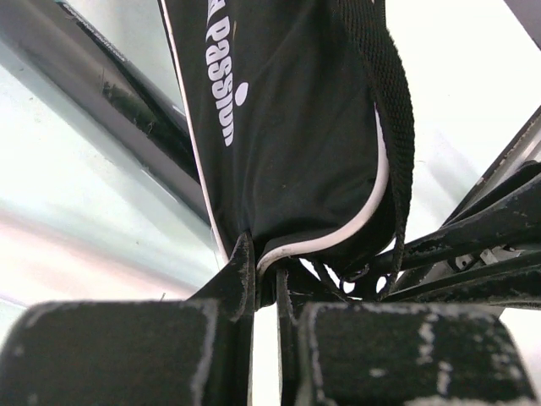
> Estimate how far from the lens the spot at pixel (331, 211) is. Tell me briefly.
Somewhere near 11.9 centimetres.
> Estimate how far from the lens the spot at pixel (500, 119) is. Tell me briefly.
Somewhere near 45.7 centimetres.
> Estimate how far from the lens the spot at pixel (278, 259) is. Tell me briefly.
Somewhere near 11.0 centimetres.
> Estimate how far from the lens the spot at pixel (199, 252) is. Tell me briefly.
Somewhere near 33.4 centimetres.
> Estimate how far from the lens the spot at pixel (90, 297) is. Tell me briefly.
Somewhere near 25.5 centimetres.
> Estimate how far from the lens the spot at pixel (472, 153) is. Tell me briefly.
Somewhere near 44.0 centimetres.
